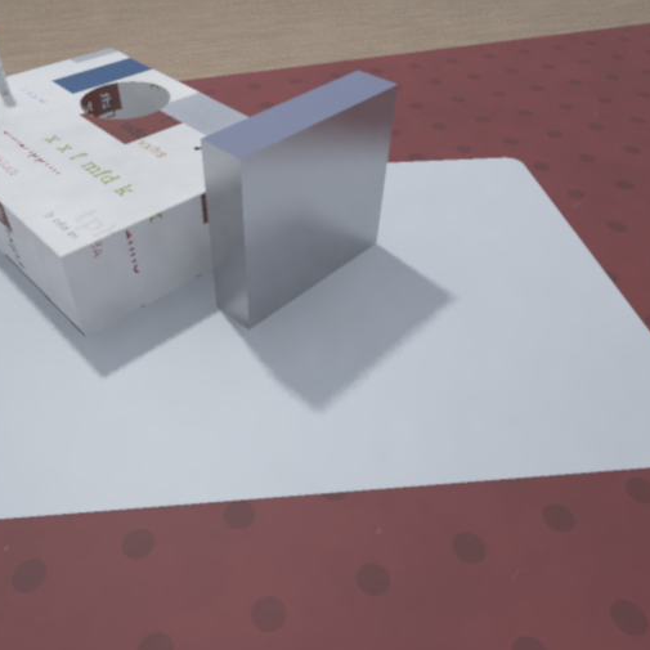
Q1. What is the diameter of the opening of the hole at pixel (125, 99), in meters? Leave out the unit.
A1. 0.054

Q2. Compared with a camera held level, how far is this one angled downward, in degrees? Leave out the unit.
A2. 44

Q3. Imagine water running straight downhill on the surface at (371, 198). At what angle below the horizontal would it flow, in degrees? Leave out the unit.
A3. 90

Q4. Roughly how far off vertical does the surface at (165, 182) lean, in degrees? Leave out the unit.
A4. 90

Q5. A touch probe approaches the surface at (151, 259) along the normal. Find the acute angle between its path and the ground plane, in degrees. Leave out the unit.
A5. 0

